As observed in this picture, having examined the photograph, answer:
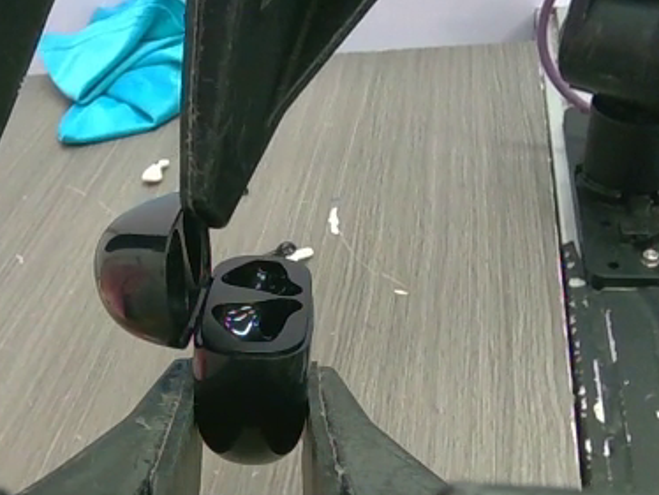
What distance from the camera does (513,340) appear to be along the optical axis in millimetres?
404

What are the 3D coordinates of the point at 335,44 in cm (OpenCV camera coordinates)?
(0.1, -4.1, 14.5)

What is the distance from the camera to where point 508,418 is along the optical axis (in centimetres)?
36.3

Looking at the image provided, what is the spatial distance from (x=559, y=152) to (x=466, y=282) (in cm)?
16.0

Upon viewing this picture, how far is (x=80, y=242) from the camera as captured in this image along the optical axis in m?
0.53

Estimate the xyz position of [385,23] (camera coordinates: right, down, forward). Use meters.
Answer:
(0.057, -0.237, 0.764)

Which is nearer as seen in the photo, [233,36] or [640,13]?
[233,36]

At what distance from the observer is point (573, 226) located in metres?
0.48

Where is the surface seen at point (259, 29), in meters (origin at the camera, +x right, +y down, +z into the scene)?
(-0.012, -0.036, 0.118)

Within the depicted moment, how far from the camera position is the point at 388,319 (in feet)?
1.40

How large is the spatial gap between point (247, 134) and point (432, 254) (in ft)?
1.17

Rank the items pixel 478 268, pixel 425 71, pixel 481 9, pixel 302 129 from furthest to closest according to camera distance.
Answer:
pixel 481 9, pixel 425 71, pixel 302 129, pixel 478 268

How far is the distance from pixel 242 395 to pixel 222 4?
62mm

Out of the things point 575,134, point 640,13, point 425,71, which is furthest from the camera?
point 425,71

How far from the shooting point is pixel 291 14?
133mm

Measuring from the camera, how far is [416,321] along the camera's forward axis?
42.3cm

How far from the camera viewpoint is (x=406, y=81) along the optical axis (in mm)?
666

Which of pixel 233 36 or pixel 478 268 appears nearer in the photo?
pixel 233 36

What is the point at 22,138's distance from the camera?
2.225 ft

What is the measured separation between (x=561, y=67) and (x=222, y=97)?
0.36m

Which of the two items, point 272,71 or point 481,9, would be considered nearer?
point 272,71

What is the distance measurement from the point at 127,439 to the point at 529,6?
2.405 ft

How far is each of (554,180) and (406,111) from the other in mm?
154
